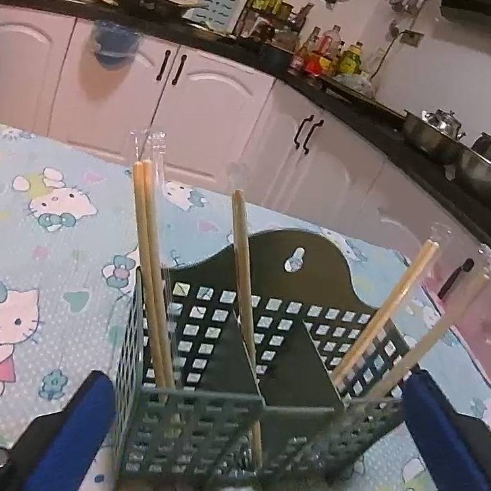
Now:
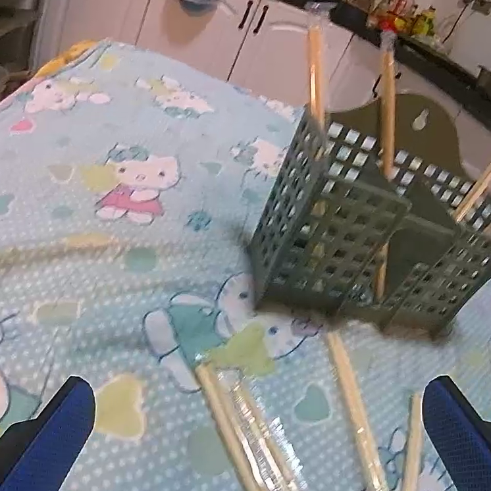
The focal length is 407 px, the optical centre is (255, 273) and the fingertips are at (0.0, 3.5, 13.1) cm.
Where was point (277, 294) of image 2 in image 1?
[134, 477]
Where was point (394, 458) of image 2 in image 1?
out of view
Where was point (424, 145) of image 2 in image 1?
[302, 288]
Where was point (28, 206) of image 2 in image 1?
out of view
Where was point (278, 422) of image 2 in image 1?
out of view
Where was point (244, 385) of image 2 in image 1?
out of view
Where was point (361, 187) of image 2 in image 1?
[198, 394]
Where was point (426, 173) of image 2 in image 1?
[309, 314]
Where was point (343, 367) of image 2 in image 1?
out of view
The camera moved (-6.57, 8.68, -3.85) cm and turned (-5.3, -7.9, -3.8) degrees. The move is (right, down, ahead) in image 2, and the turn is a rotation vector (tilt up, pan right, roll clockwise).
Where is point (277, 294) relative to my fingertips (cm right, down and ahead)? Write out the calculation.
Match in image 1: (134, 477)
Lens distortion: too large to triangulate
Depth by eye ≈ 27.9 cm
Right of the camera = (x - centre x) * depth / focal length = (277 - 255) * 27.9 / 407 = 1.5 cm
Down from the camera = (y - centre y) * depth / focal length = (294 - 273) * 27.9 / 407 = 1.4 cm
Offset = (right, down, depth) - fingertips = (1.5, 1.4, 27.9) - (0.0, 3.5, 13.1) = (1.5, -2.1, 14.8) cm
Would the fingertips close on that exact spot? no
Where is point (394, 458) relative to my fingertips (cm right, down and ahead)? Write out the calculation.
Match in image 1: out of view, so can't triangulate
Depth by eye ≈ 22.1 cm
Right of the camera ≈ 8.5 cm
Down from the camera ≈ 11.4 cm
Offset = (right, down, depth) - fingertips = (8.5, 11.4, 22.1) - (0.0, 3.5, 13.1) = (8.5, 7.9, 9.0) cm
Would the fingertips close on that exact spot? no
